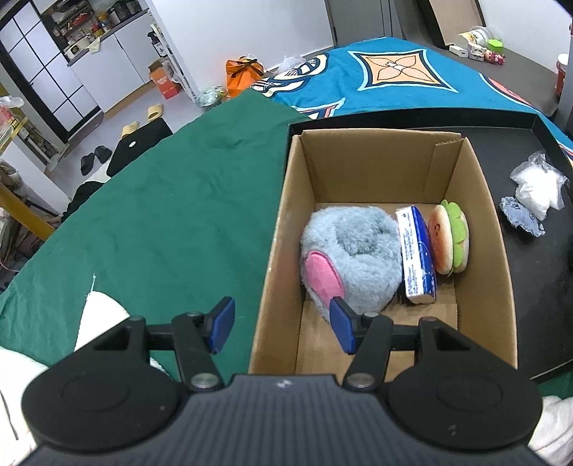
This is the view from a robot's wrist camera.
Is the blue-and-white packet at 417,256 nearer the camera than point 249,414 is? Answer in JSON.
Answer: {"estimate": false}
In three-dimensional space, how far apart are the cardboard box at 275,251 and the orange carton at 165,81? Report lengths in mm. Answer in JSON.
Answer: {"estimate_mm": 2030}
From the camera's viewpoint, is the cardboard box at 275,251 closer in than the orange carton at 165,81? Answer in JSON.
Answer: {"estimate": true}
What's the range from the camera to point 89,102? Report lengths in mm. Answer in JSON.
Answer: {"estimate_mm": 2064}
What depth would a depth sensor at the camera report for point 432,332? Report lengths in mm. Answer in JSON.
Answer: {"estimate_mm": 78}
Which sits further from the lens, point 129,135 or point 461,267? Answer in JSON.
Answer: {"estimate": "point 129,135"}
